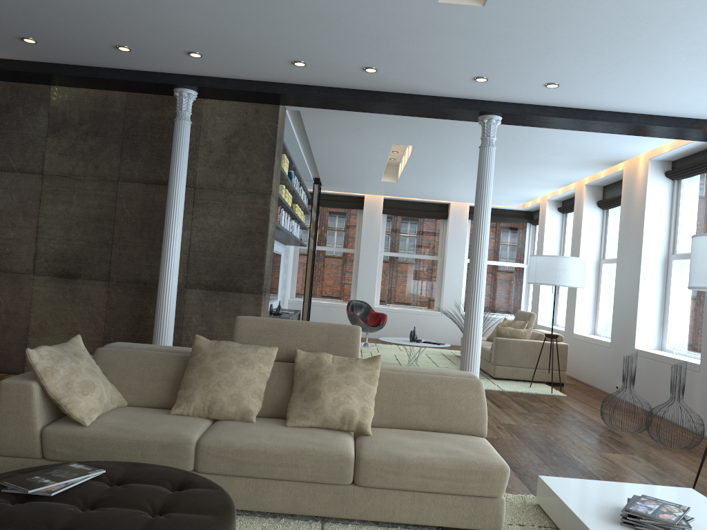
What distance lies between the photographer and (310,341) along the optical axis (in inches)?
147

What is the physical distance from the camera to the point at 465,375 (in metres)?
3.81

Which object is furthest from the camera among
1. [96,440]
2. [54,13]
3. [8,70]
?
[8,70]

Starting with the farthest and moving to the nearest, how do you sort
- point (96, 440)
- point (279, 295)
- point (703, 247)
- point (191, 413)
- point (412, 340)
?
point (279, 295)
point (412, 340)
point (703, 247)
point (191, 413)
point (96, 440)

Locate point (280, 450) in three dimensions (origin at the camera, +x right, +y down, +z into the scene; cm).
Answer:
(-36, 92, 302)

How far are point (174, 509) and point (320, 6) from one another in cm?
319

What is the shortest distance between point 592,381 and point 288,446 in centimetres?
673

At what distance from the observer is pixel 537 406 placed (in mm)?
6727

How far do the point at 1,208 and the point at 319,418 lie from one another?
4.53 m

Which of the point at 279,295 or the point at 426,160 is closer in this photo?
the point at 426,160

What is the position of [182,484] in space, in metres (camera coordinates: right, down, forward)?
(-0.69, 0.89, 2.47)

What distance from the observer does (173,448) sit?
3.01 metres

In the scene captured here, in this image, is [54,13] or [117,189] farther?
[117,189]

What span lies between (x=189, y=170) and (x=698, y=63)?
4.49m

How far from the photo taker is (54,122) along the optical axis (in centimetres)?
612

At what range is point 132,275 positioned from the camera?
6093mm

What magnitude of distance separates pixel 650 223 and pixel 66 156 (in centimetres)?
667

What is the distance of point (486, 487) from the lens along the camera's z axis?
9.90ft

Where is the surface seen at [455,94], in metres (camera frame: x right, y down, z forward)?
(0.94, -1.56, 5.63)

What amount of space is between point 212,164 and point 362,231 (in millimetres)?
6978

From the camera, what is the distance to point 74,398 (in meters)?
3.10

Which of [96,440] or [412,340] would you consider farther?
[412,340]

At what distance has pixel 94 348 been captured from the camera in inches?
239
